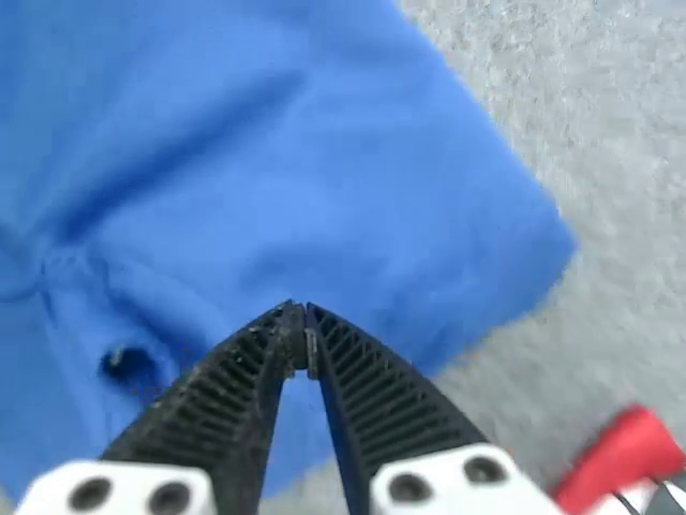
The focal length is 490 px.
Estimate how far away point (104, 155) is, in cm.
17.6
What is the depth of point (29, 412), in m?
0.18
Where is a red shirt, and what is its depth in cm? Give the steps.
Location: (627, 456)
Edges: (559, 481), (669, 433)
Size in the image = √((669 − 559)² + (481 − 433)²) = 120 px
Physical size ≈ 5.7 cm
Depth = focal length × physical size / size in the image = 490 × 5.7 / 120 = 23.3 cm
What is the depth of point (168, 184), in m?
0.18
